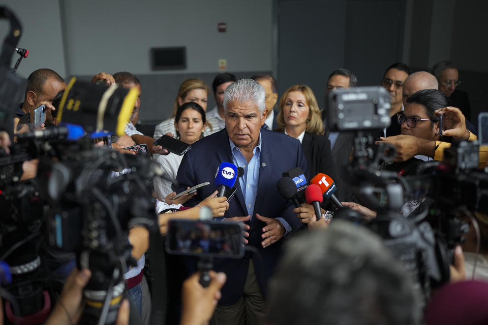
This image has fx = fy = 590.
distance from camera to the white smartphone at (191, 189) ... 2.01 metres
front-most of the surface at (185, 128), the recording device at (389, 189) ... the recording device at (389, 189)
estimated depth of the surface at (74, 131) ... 1.51 metres
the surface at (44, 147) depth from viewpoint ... 1.53 metres
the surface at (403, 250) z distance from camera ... 1.44 metres
